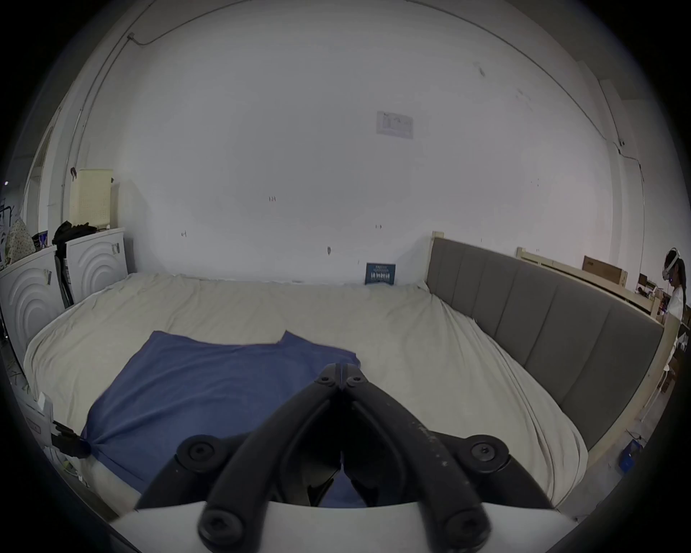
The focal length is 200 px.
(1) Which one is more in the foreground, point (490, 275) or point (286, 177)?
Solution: point (490, 275)
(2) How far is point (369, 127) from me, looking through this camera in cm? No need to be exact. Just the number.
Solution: 97
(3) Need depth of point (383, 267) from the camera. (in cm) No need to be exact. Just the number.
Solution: 121
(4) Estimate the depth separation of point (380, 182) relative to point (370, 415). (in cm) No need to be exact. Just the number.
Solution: 100
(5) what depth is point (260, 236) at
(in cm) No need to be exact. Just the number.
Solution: 110
